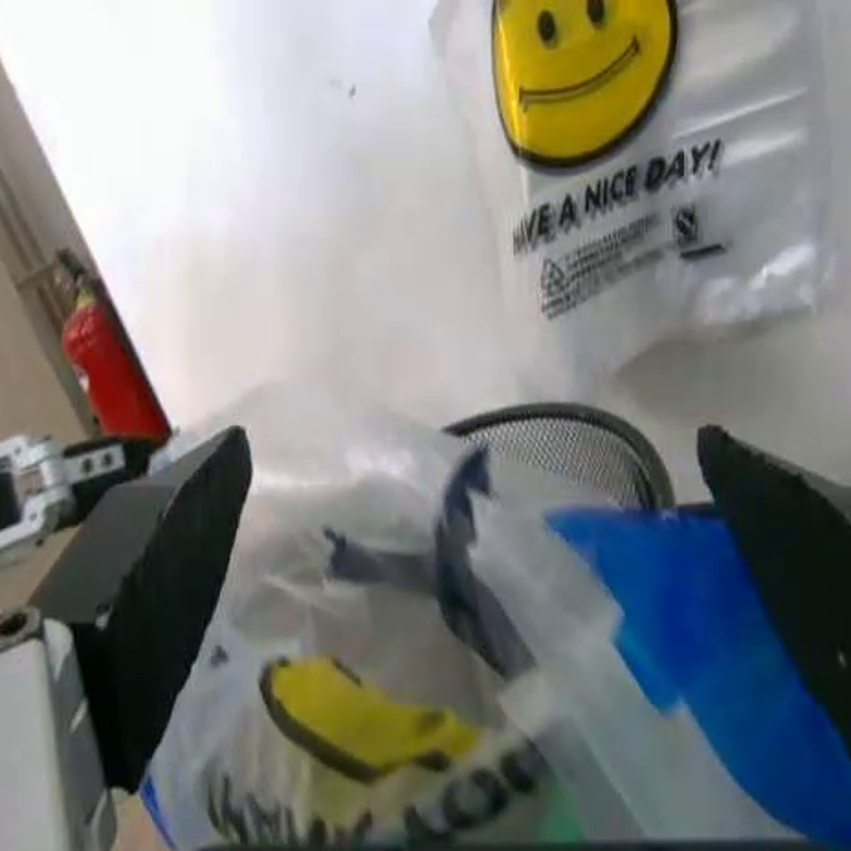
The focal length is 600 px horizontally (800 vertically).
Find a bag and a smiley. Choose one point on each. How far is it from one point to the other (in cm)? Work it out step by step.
Bag: at (650, 138), depth ≈ 46.3 cm
Smiley: at (582, 65), depth ≈ 43.8 cm
Offset in the image plane ≈ 6.8 cm
Depth offset = 46.3 - 43.8 = 2.5 cm
Straight-line distance = √(offset in the image plane² + depth offset²) = √(6.8² + 2.5²) = 7.2 cm
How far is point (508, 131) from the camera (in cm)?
44.7
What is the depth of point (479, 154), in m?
0.521
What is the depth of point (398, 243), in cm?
63.9
